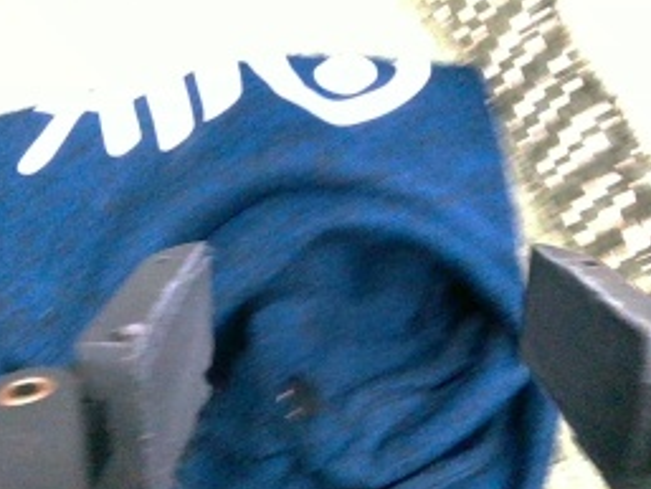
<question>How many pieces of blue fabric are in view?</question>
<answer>There appears to be one piece of blue fabric.</answer>
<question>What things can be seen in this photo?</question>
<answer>A blue cloth with a white printed design, a patterned woven surface in the corner, and the gripper's dark jaws.</answer>
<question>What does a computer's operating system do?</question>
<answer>Manages its hardware and runs programs</answer>
<question>Is the crumpled blue cloth at pixel column 378, row 259 more than 10 inches from where the picture was taken?</question>
<answer>No</answer>
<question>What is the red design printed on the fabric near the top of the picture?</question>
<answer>The design isn't red; it's white, with curved strokes and a rounded shape.</answer>
<question>What's the spatial distance between the spot at column 325, row 13 and the crumpled blue cloth at pixel column 378, row 259?</question>
<answer>5.3 inches</answer>
<question>The spot at column 325, row 13 farther than the spot at column 282, row 421 by?</question>
<answer>3.6 inches</answer>
